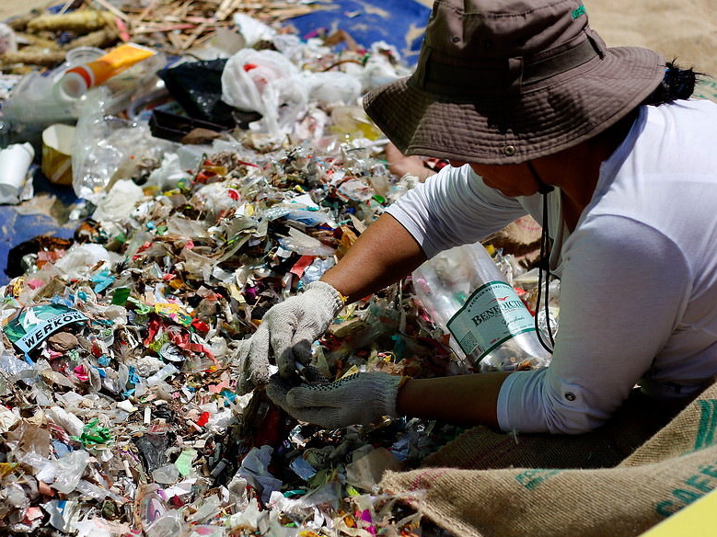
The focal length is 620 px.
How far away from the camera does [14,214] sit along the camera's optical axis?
158 inches

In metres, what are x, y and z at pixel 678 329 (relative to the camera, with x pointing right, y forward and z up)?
(0.80, 1.55, -0.15)

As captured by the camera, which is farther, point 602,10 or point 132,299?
point 602,10

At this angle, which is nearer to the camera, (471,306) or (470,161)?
(470,161)

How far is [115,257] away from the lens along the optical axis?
3179 mm

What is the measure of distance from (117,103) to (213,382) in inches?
115

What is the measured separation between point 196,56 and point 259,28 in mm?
757

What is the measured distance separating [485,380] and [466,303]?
0.59 m

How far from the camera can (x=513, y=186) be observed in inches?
65.8

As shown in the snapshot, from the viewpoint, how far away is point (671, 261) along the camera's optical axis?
4.59ft

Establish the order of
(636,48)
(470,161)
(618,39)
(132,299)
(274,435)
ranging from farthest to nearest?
(618,39), (132,299), (274,435), (636,48), (470,161)

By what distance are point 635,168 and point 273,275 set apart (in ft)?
5.77

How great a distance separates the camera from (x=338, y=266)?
2.30 metres

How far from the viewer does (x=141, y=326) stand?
2.66 metres

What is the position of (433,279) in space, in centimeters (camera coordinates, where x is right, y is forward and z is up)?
(34, 285, -5)

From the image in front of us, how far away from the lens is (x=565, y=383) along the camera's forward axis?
1.58 meters

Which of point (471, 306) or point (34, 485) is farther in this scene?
point (471, 306)

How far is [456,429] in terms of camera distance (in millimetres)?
2061

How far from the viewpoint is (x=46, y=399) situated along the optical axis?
86.8 inches

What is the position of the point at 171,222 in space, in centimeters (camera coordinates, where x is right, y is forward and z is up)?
(-95, 310, 24)

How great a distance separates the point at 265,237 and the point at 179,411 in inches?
35.1

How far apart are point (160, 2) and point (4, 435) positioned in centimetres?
602

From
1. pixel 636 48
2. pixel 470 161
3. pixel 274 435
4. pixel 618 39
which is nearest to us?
pixel 470 161
